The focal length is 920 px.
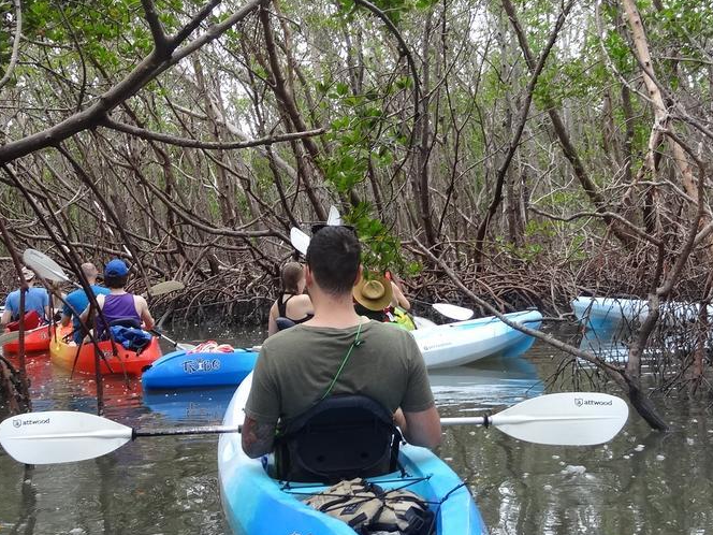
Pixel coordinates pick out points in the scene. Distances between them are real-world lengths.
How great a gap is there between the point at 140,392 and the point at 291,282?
2961 millimetres

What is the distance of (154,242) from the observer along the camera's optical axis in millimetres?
13928

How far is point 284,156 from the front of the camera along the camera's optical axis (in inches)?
791

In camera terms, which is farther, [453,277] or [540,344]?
[540,344]

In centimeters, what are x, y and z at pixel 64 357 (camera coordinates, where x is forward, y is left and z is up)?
(979, 319, -98)

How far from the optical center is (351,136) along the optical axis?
5193 mm

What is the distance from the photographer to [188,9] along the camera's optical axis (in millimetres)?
10440

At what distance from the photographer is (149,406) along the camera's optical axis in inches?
304

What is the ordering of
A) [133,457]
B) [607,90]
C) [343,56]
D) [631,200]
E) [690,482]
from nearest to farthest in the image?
[690,482] → [133,457] → [631,200] → [607,90] → [343,56]

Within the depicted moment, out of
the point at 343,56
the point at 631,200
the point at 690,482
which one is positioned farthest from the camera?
the point at 343,56

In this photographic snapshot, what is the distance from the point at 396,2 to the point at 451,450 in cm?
269

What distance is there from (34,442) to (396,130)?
8.64 feet

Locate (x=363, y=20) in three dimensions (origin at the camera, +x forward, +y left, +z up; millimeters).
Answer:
(14491, -91, 3842)

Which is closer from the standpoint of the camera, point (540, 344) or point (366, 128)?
point (366, 128)

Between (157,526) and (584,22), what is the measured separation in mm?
15344

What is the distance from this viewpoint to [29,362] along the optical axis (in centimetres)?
1051

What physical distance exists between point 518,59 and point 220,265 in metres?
6.12

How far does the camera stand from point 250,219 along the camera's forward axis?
18.2 m

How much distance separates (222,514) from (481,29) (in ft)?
44.6

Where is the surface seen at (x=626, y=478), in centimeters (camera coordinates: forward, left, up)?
(495, -141, -111)

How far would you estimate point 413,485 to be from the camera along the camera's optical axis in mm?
3328

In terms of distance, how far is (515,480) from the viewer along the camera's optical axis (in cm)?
497

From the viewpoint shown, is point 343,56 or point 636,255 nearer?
point 636,255
